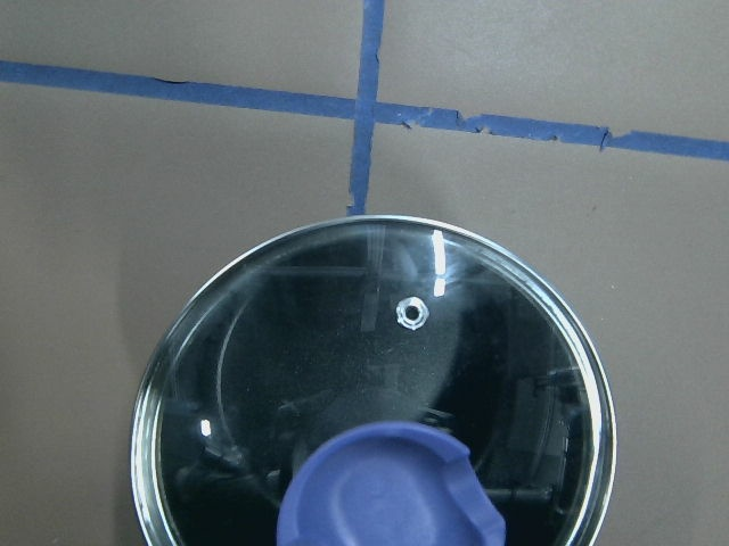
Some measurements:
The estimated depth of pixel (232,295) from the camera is 22 cm.
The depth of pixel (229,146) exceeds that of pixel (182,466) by 4 cm.
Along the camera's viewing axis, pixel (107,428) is 27 cm out.
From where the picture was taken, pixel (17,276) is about 26 cm away.
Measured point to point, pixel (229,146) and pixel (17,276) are 12 cm apart.
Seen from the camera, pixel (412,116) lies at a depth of 27 cm.
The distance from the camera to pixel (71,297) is 27 cm.
